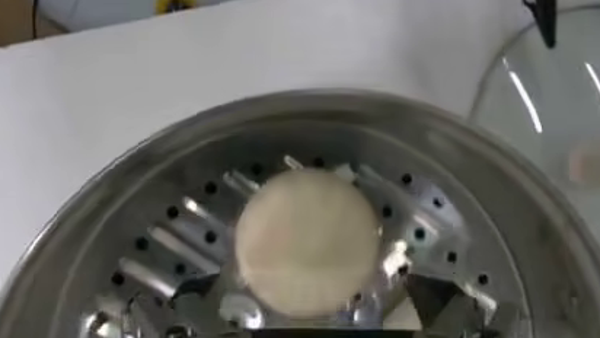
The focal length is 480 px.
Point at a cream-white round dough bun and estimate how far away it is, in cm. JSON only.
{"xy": [308, 233], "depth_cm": 24.3}
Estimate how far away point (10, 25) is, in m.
1.01
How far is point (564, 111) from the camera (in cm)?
45.8
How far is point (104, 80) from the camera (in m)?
0.40
